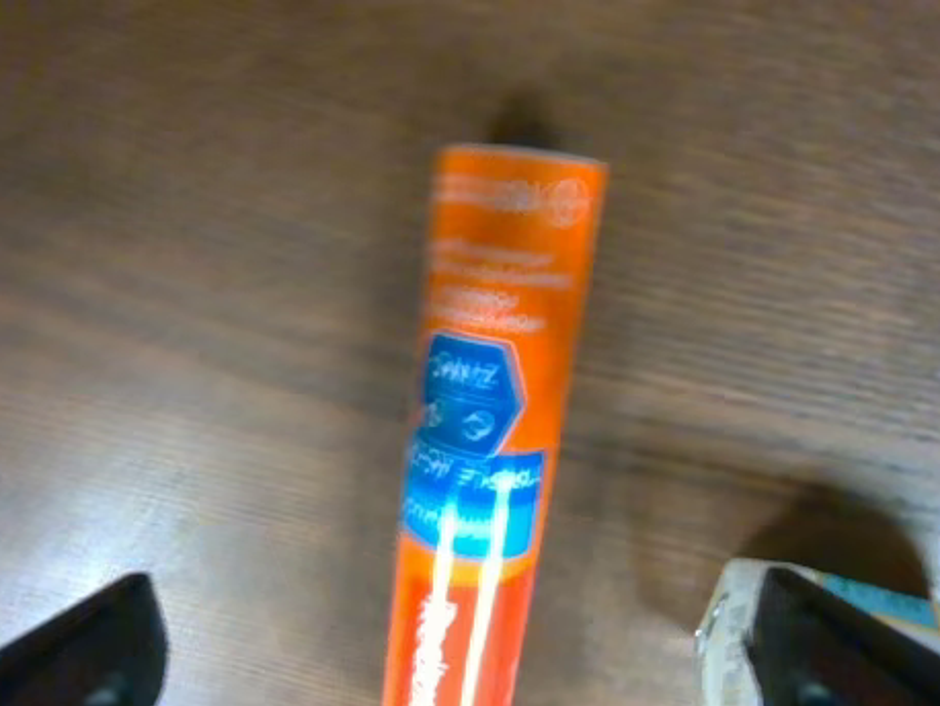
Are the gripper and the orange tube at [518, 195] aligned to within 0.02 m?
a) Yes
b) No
b

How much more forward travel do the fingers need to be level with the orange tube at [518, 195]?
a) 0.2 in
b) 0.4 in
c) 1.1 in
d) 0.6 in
c

